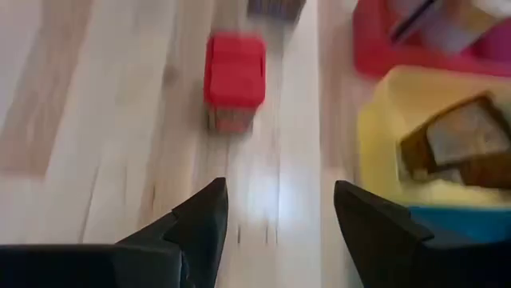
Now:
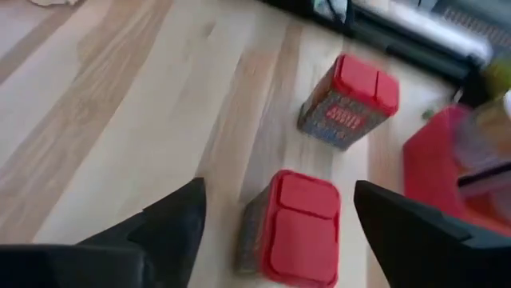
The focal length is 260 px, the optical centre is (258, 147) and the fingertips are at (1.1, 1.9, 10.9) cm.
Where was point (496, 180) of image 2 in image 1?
[426, 15]
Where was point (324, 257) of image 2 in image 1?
[252, 86]
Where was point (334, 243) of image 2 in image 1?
[259, 77]
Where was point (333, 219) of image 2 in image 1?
[259, 59]
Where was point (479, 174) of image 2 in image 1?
[413, 14]
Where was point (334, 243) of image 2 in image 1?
[260, 77]
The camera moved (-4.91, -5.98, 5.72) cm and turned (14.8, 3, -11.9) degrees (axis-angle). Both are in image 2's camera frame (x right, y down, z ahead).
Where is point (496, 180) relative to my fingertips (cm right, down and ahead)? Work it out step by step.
In image 1: (426, 15)
Lens distortion: small
Corrected for the turn = (426, 15) rotated by (-14.8, -3, 11.9) degrees = (411, 125)
Parallax in x = 411 - 496 = -85 px
Pixels from centre = 411 - 258 = 153 px
Depth = (focal length * move right - pixels from centre * move ahead) / parallax = (260 * (-4.91) - 153 * 5.72) / (-85) = (-1276.6 - 875.16) / (-85) = -2151.76 / (-85) = 25.3 cm
Right of the camera ≈ 23.4 cm
Down from the camera ≈ 3.3 cm
From the fingertips = (right, down, depth) - fingertips = (23.4, 3.3, 25.3) - (1.1, 1.9, 10.9) = (22.3, 1.4, 14.4) cm
Between the fingers? no
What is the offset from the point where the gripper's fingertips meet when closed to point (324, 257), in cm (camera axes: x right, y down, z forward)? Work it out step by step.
In image 1: (252, 86)
Lens distortion: small
Corrected for the turn = (252, 86) rotated by (-14.8, -3, 11.9) degrees = (244, 152)
Parallax in y = 152 - 257 = -105 px
Pixels from centre = 152 - 147 = 5 px
Depth = (focal length * move down - pixels from centre * move ahead) / parallax = (260 * (-5.98) - 5 * 5.72) / (-105) = (-1554.8 - 28.6) / (-105) = -1583.4 / (-105) = 15.1 cm
Right of the camera = (x - centre x) * depth / focal length = (324 - 258) * 15.1 / 260 = 3.8 cm
Down from the camera = (y - centre y) * depth / focal length = (257 - 147) * 15.1 / 260 = 6.4 cm
From the fingertips = (right, down, depth) - fingertips = (3.8, 6.4, 15.1) - (1.1, 1.9, 10.9) = (2.7, 4.5, 4.2) cm
Between the fingers? no
